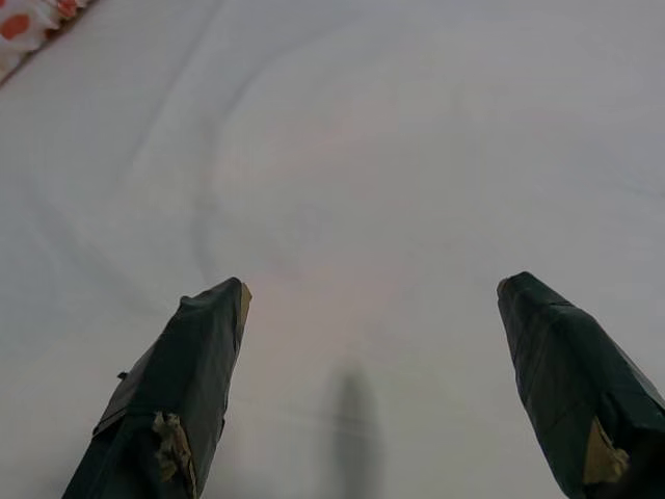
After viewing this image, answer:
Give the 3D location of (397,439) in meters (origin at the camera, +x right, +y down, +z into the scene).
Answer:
(0.027, 0.083, 0.179)

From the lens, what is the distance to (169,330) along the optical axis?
0.076 metres

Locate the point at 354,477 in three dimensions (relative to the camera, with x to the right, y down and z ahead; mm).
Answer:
(9, 95, 171)

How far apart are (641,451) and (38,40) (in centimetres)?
55.3

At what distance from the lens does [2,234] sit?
0.855 ft

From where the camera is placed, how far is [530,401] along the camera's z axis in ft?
0.272

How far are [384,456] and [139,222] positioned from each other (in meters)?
0.198

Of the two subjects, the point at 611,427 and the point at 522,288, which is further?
the point at 522,288

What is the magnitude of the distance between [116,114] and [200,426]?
0.347 meters

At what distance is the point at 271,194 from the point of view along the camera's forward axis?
0.282m

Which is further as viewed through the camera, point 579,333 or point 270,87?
point 270,87

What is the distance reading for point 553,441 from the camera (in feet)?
0.244

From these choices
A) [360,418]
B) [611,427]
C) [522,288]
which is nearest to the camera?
[611,427]

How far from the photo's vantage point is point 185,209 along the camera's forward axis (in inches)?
10.77

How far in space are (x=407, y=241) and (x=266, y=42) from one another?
0.301m

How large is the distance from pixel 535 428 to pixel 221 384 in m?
0.062

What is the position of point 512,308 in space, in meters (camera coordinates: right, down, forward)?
(0.040, 0.015, 0.094)

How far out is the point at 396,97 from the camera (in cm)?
36.6

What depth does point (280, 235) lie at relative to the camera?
25.7 centimetres

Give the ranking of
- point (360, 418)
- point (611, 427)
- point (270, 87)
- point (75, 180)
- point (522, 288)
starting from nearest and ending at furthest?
point (611, 427), point (522, 288), point (360, 418), point (75, 180), point (270, 87)

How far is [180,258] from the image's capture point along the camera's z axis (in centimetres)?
24.7

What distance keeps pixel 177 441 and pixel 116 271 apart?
20.3 cm

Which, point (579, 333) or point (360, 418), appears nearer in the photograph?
point (579, 333)
